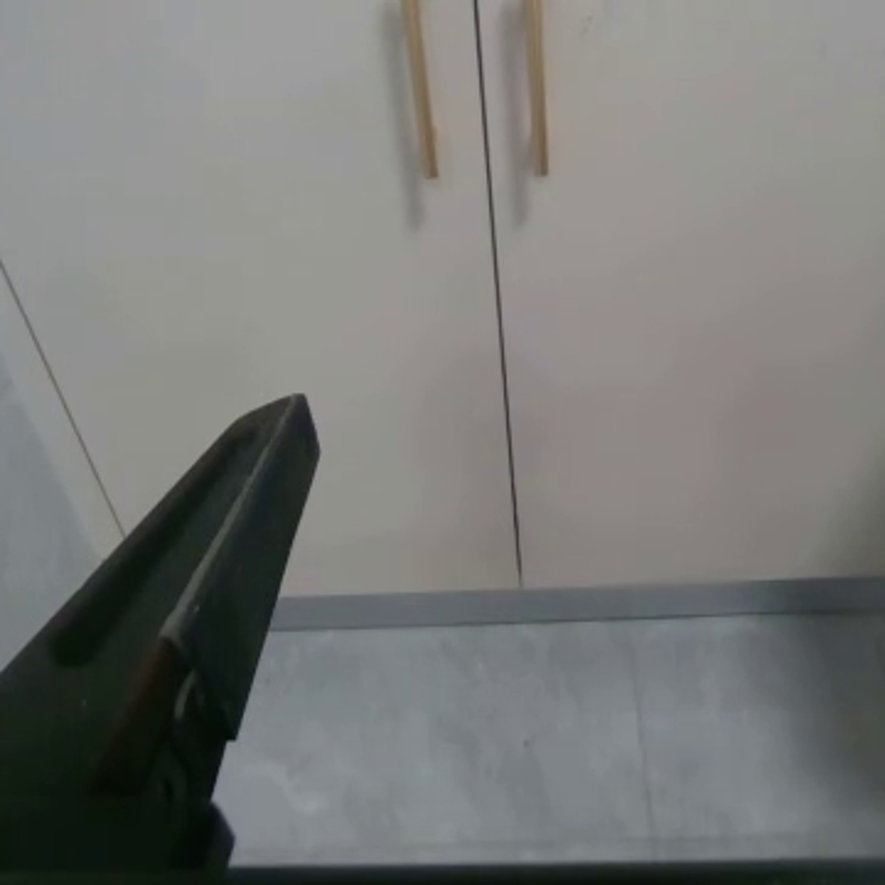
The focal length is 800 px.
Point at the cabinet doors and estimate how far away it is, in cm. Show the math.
Position in the image: (485, 271)
Edges: (22, 306), (493, 272)
Apparent size = sqrt((493 - 22)^2 + (306 - 272)^2) = 472 px
True size ≈ 41.1 cm
Depth = focal length * true size / apparent size = 800 * 41.1 / 472 = 69.7 cm
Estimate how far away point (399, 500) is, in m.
0.825
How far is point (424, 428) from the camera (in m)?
0.769
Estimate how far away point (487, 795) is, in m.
0.857
